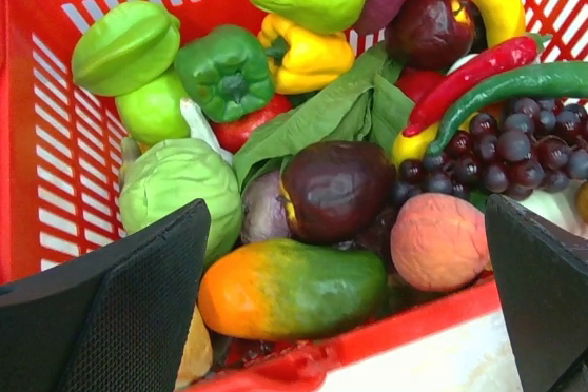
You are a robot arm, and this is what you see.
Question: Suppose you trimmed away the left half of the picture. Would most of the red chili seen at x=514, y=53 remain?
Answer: Yes.

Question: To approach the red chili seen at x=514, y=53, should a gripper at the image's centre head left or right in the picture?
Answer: Right.

